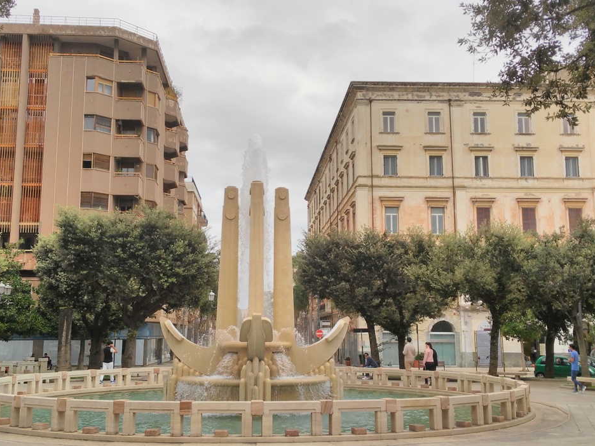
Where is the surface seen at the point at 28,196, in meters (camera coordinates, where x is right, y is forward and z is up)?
(-19.00, 46.04, 1.86)

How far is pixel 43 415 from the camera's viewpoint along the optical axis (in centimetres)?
1529

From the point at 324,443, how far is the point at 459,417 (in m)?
5.02

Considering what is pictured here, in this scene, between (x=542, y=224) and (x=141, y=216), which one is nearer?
(x=141, y=216)

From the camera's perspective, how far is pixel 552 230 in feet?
154

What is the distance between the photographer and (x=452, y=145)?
4851cm

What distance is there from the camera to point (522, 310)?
35493mm

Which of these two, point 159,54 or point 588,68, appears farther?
point 159,54

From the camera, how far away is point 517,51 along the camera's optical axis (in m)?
13.0

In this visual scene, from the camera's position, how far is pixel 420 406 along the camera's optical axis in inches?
470

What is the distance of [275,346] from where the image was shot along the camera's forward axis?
16335mm

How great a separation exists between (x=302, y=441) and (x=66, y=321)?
68.0 ft

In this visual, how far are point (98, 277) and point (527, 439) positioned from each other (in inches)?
1014

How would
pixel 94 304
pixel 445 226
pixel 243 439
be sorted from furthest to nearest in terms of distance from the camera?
pixel 445 226
pixel 94 304
pixel 243 439

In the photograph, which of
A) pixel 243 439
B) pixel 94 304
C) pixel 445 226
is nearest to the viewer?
pixel 243 439

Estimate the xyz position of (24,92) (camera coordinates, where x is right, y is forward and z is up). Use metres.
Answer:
(-19.62, 46.87, 9.39)

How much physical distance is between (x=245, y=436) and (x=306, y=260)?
27468mm

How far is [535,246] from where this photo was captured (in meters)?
31.7

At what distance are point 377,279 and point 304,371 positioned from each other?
19632 millimetres

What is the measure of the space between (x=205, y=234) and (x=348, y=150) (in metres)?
20.4

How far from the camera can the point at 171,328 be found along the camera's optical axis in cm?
1729

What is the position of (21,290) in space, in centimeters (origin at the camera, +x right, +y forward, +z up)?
(-1731, 4097, -425)

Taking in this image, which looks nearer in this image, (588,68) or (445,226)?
(588,68)
